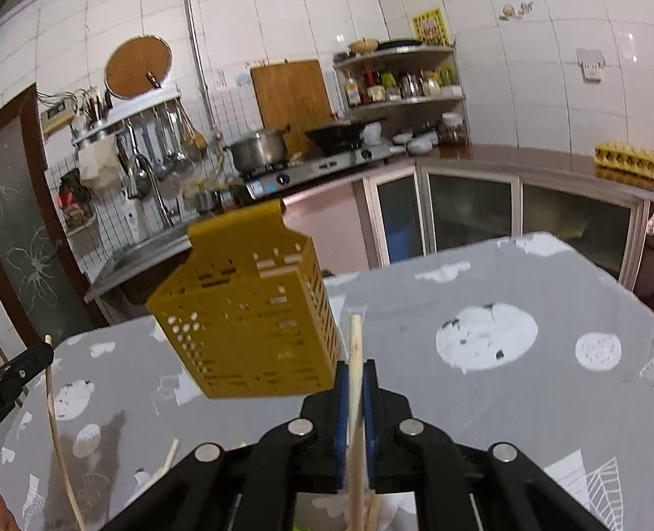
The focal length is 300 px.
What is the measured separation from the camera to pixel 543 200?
910 millimetres

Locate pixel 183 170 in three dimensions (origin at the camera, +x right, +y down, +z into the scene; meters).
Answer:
(-0.722, -0.484, 1.342)

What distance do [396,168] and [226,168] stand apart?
2.862ft

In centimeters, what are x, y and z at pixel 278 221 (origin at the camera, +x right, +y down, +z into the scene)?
(-4.5, -4.2, 28.0)

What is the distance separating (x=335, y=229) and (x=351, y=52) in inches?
46.08

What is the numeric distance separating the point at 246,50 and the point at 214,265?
5.358 ft

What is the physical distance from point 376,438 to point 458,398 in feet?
0.632

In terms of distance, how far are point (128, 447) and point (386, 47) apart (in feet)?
6.430

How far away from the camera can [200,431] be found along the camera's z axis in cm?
25.0

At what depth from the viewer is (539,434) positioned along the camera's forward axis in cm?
16.1

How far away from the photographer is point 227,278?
31.1 centimetres

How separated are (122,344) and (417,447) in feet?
1.773

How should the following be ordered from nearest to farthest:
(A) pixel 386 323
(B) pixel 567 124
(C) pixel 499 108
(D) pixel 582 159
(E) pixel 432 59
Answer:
(A) pixel 386 323
(D) pixel 582 159
(B) pixel 567 124
(C) pixel 499 108
(E) pixel 432 59

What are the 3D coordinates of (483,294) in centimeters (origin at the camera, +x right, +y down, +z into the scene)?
(18.8, 3.3, 33.0)

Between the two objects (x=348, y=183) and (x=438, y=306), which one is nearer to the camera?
(x=438, y=306)

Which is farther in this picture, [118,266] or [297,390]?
[118,266]

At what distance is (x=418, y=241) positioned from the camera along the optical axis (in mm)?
1553

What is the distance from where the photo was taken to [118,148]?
1.136 metres

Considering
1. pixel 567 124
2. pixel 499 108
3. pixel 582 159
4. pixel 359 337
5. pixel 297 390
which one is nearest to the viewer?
pixel 359 337

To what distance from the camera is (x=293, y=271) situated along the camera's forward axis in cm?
21.7

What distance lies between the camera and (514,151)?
47.36 inches

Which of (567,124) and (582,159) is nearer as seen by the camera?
(582,159)

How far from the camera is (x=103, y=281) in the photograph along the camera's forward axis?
87.8cm
